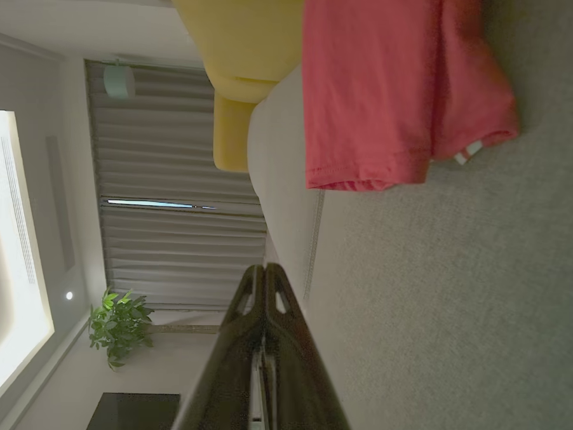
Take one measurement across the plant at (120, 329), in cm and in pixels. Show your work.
Real size ≈ 73.4 cm
Edge pixels: (119, 366), (121, 297)
Apparent size = sqrt((121 - 119)^2 + (366 - 297)^2) = 69 px
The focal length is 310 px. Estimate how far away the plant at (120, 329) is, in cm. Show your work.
Distance = focal length * real size / apparent size = 310 * 73.4 / 69 = 329.8 cm
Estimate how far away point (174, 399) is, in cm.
281.6
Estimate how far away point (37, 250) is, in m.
2.992
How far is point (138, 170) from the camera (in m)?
3.583
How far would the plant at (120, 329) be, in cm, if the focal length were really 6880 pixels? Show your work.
Distance = focal length * real size / apparent size = 6880 * 73.4 / 69 = 7318.7 cm
